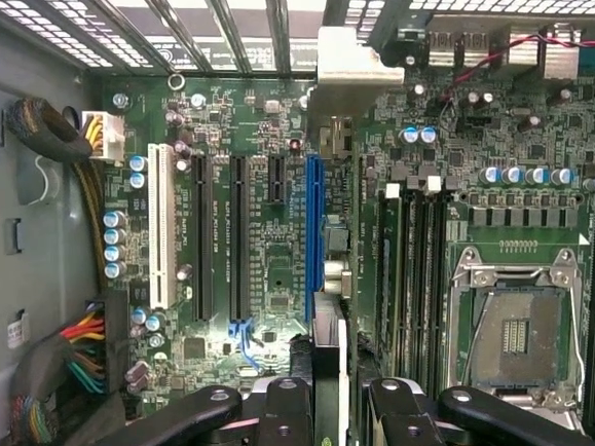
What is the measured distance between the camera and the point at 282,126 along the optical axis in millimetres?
220

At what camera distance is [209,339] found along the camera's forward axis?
0.227 m

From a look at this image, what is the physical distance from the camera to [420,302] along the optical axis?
22.3cm

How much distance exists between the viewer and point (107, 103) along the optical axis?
22.0 cm

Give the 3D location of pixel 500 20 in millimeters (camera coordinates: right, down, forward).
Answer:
(95, -95, 185)

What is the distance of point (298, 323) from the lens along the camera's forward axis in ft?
0.744

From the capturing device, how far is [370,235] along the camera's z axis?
22.3 cm

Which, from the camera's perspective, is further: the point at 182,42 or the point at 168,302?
the point at 168,302

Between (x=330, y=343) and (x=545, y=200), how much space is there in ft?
0.544

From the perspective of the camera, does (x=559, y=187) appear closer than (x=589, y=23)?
No

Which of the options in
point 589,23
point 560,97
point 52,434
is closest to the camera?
point 52,434

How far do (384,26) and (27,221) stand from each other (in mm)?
167

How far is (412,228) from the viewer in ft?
0.729

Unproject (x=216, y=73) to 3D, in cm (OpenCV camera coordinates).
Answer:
(-4.3, -7.9, 21.6)

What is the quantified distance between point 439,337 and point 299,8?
0.591 ft

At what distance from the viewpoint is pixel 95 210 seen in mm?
217

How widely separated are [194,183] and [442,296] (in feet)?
0.486
